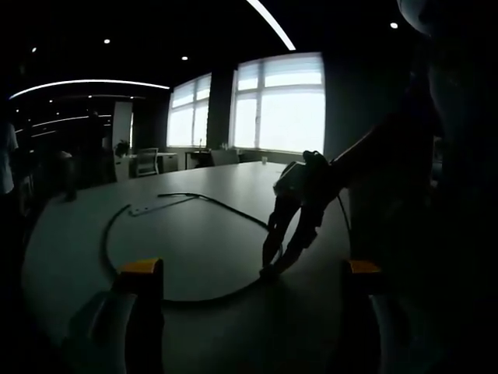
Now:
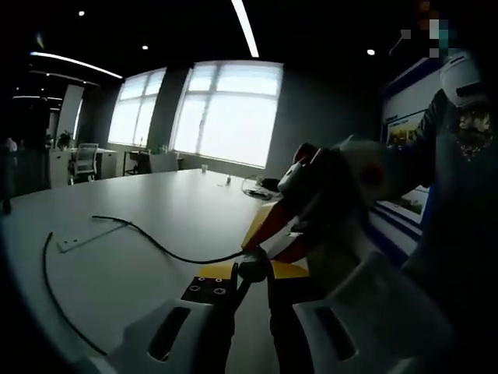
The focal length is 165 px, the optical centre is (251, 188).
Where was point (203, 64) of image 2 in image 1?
[246, 64]
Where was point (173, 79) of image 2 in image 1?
[220, 82]
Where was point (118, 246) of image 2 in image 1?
[187, 209]
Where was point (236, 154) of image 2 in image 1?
[294, 145]
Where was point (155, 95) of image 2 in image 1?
[206, 99]
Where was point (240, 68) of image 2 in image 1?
[282, 63]
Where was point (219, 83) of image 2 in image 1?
[265, 80]
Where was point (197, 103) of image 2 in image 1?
[248, 101]
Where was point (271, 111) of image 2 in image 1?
[320, 100]
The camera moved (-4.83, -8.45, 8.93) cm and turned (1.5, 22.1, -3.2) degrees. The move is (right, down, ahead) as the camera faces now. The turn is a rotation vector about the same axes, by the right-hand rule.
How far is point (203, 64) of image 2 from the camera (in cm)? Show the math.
Match in image 1: (246, 64)
Lens distortion: too large to triangulate
Depth ~ 250.3 cm
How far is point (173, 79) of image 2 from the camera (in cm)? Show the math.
Match in image 1: (220, 82)
Lens distortion: too large to triangulate
Depth ~ 266.6 cm
